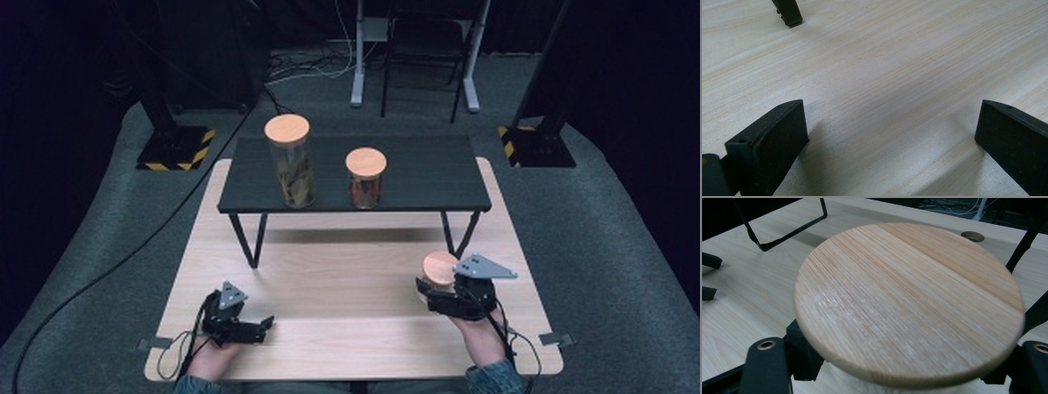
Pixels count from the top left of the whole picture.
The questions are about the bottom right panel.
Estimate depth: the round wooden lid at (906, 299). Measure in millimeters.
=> 65 millimeters.
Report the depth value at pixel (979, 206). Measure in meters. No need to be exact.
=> 1.86 meters.
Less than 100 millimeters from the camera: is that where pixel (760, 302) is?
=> Nope.
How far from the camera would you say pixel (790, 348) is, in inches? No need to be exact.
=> 3 inches.
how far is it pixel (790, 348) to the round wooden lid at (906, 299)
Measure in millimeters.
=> 57 millimeters.
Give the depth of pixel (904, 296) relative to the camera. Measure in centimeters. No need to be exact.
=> 7 centimeters.
